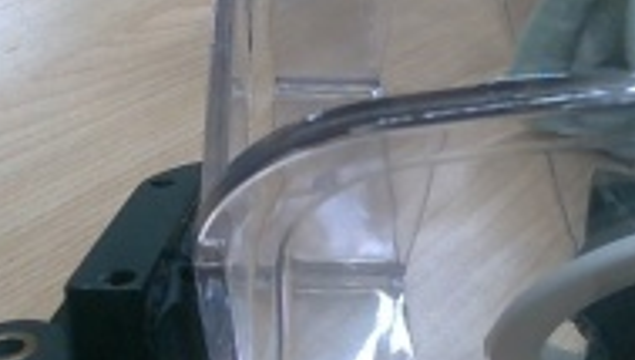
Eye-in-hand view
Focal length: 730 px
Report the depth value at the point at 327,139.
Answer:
~7.9 cm.
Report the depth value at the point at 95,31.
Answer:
~28.0 cm.
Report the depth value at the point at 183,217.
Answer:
~9.2 cm.
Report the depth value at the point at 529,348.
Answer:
~9.2 cm.
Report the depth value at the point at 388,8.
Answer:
~29.5 cm.
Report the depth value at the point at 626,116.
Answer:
~7.5 cm.
